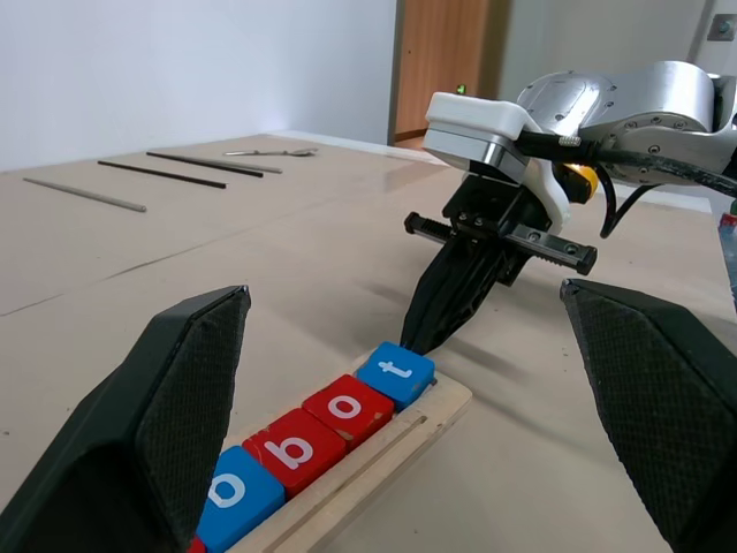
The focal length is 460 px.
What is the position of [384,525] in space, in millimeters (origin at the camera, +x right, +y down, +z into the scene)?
(5, 87, 158)

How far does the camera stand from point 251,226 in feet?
1.379

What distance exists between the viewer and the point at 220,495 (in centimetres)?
14.9

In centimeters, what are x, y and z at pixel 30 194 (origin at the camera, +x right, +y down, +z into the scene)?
(-36.3, -9.1, 47.9)

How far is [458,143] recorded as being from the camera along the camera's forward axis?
20.4cm

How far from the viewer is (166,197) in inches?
19.20

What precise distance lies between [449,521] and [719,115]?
0.834 feet

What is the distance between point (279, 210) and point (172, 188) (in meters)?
0.149

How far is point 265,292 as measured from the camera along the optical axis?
0.305 m

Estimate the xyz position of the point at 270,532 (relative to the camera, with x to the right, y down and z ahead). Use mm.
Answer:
(-32, 83, 146)

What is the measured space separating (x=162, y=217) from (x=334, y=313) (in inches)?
9.48

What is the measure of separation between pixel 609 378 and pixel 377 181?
546 mm

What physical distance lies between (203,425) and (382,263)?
0.290 meters

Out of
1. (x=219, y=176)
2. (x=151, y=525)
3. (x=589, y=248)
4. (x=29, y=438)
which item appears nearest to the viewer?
(x=151, y=525)

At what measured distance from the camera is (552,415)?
0.706ft

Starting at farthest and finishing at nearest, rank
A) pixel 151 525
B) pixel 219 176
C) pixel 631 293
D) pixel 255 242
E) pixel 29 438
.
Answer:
pixel 219 176 > pixel 255 242 > pixel 29 438 > pixel 631 293 > pixel 151 525

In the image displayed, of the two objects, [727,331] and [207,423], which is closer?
[207,423]

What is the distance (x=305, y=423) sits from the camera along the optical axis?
0.604 feet

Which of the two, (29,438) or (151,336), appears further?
(29,438)

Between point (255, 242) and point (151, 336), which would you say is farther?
point (255, 242)

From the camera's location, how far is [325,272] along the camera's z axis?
0.339m

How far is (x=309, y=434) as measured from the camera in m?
0.179

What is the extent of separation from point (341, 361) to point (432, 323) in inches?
2.07
